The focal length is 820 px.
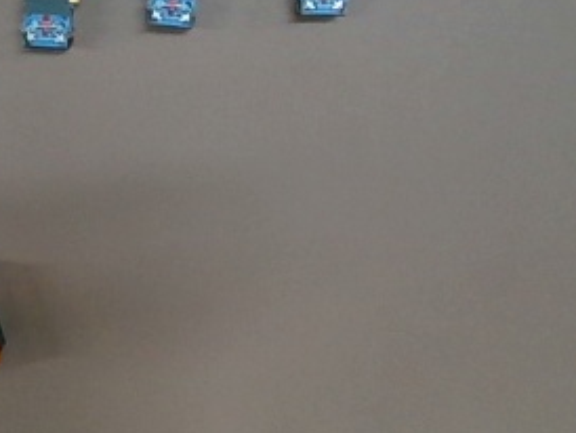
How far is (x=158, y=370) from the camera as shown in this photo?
2.189 feet

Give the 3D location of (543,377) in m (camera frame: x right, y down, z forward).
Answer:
(0.208, 0.132, 0.714)

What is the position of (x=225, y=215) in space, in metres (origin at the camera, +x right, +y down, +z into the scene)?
(-0.050, -0.001, 0.645)

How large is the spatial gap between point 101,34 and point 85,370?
10.74 inches

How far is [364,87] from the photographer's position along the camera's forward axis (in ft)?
2.09

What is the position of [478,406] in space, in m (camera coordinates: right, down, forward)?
(0.155, 0.158, 0.713)

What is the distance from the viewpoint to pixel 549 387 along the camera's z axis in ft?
2.35

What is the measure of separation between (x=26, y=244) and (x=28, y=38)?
0.540 feet

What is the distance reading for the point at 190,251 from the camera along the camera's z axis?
0.65 m

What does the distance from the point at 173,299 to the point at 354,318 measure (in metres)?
0.15

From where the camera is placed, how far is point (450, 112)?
2.135ft

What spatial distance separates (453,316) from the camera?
2.267 feet

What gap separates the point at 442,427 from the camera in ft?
2.34

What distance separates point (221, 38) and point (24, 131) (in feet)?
0.55

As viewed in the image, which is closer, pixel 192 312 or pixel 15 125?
pixel 15 125

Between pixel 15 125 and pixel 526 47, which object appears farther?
pixel 526 47

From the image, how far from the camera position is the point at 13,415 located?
659 mm

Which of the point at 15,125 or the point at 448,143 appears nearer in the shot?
the point at 15,125

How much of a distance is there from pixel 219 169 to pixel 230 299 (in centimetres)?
10.7

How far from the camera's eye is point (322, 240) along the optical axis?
2.167 ft

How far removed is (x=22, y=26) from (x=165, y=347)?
28.0cm
